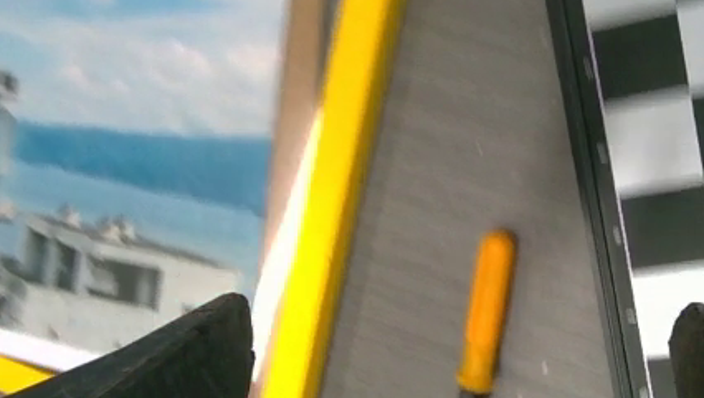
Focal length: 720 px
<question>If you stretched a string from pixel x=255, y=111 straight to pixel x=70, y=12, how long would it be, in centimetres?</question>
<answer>They're about 12.1 cm apart.</answer>
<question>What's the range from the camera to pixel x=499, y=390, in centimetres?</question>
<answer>Approximately 33.6 cm.</answer>
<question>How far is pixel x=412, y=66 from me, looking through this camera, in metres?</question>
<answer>Somewhere near 0.340 m.</answer>
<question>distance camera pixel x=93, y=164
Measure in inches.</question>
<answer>It's about 16.4 in away.</answer>
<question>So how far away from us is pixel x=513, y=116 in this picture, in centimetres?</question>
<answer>Estimated at 32.2 cm.</answer>
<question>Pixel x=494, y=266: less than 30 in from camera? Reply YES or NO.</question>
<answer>YES.</answer>
